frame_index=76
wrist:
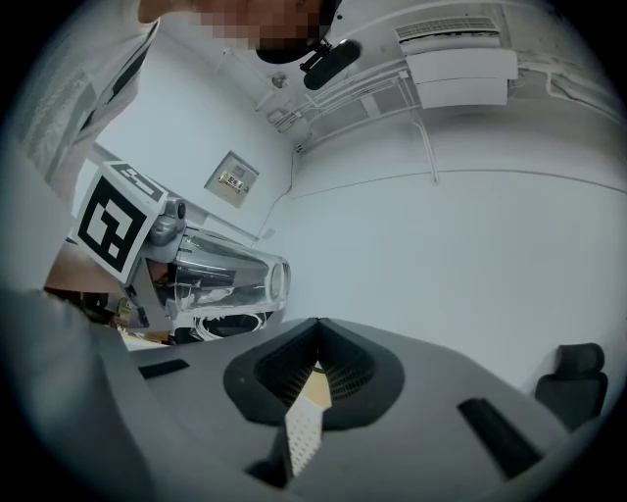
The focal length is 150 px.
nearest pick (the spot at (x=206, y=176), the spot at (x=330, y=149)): The spot at (x=206, y=176)
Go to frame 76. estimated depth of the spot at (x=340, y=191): 1.35 metres
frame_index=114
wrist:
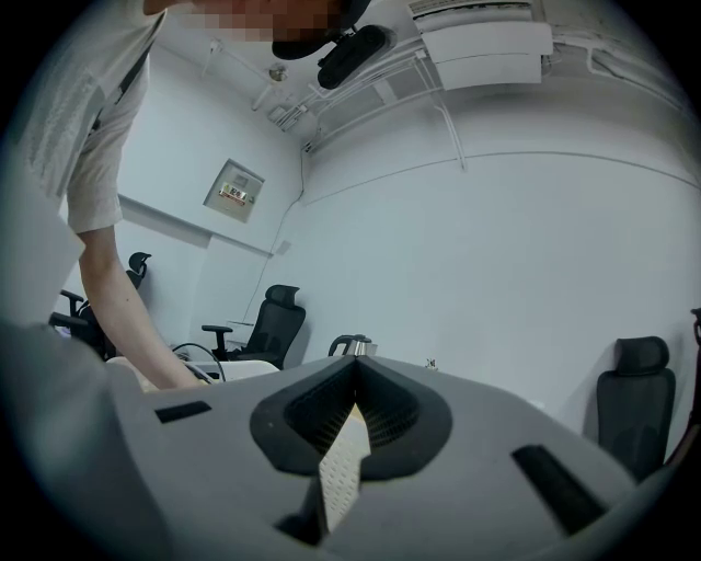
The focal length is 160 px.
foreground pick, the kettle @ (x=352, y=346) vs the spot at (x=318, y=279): The kettle @ (x=352, y=346)
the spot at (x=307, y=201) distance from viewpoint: 1.74 metres
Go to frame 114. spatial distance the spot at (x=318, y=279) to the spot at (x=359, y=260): 0.41 metres
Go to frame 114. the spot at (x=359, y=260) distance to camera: 1.12 metres
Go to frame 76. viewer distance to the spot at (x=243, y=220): 1.65 metres
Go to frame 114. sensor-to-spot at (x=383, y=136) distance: 1.26 metres
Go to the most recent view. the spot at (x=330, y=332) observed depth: 1.12 metres
